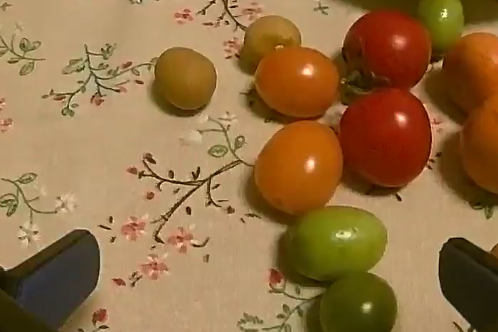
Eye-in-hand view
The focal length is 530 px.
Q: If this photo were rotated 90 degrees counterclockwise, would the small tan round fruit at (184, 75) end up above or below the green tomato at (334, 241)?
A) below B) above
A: A) below
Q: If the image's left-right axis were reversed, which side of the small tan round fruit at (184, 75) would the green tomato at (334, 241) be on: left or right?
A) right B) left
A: B) left
